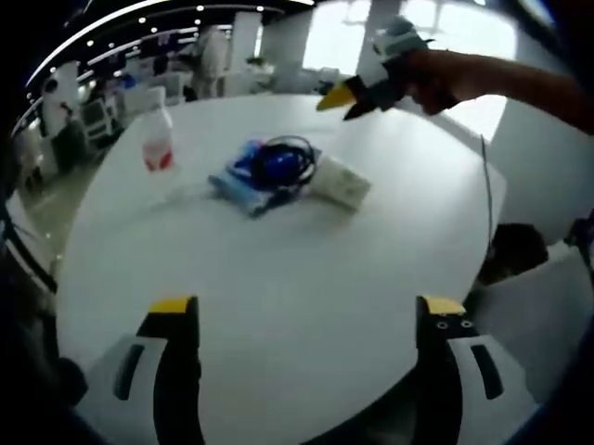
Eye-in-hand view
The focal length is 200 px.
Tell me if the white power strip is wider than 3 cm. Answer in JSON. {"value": true}
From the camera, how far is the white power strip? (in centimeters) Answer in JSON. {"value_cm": 28.4}
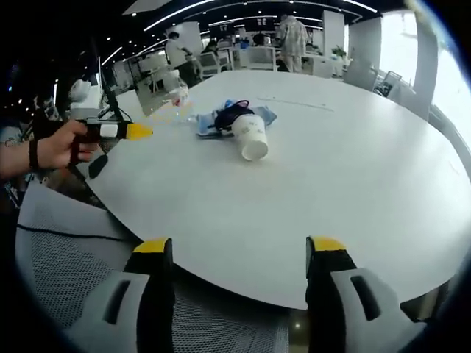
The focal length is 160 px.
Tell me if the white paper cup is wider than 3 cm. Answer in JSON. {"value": true}
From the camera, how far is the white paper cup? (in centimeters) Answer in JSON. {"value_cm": 29.3}
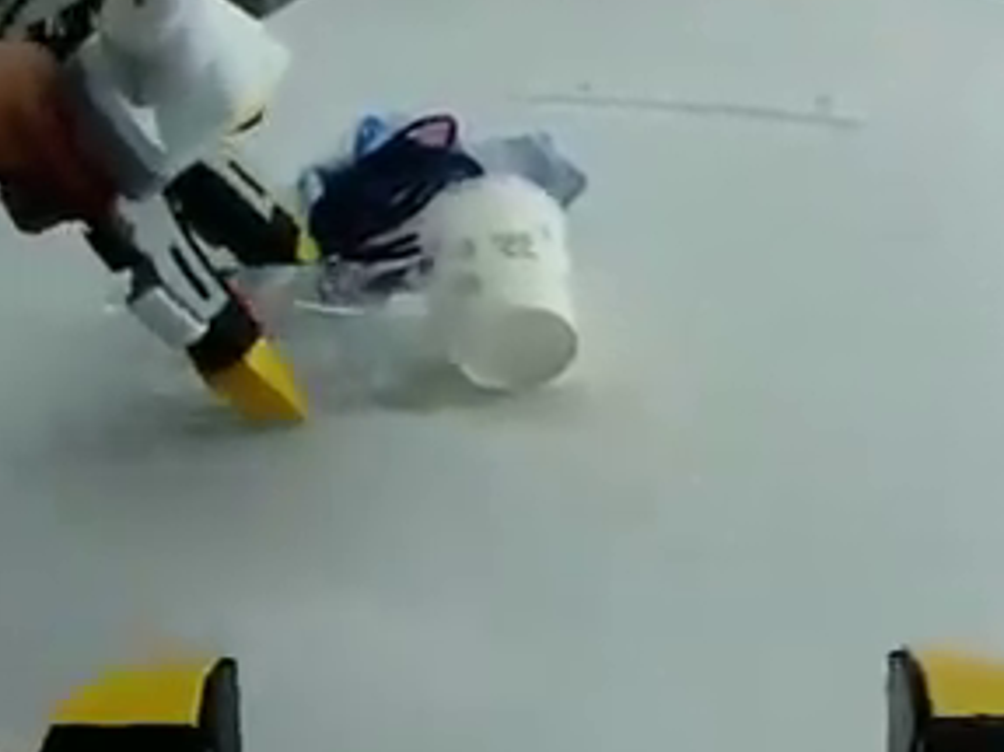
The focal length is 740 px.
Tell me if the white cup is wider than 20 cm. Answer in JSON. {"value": false}
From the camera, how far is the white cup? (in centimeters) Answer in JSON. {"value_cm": 32.4}
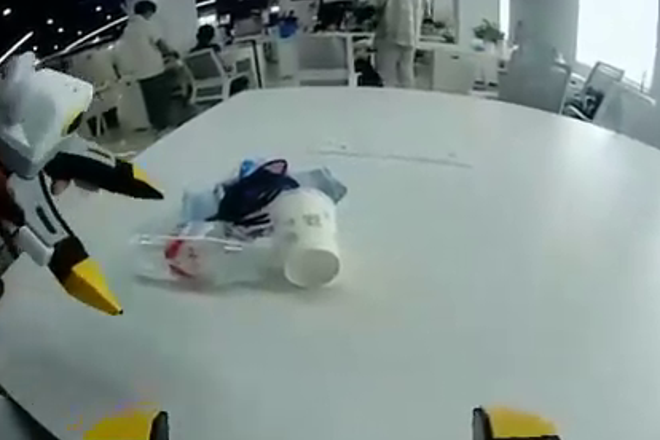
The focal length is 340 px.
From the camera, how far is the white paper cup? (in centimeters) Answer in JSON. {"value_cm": 32.2}
